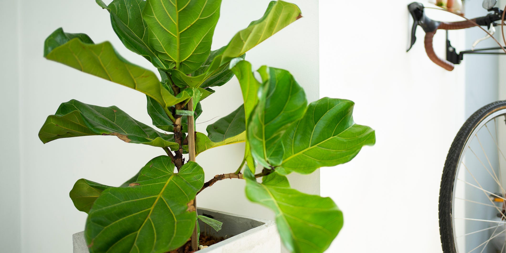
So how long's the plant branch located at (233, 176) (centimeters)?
17.1 centimeters

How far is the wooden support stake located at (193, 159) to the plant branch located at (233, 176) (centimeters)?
12.2 centimeters

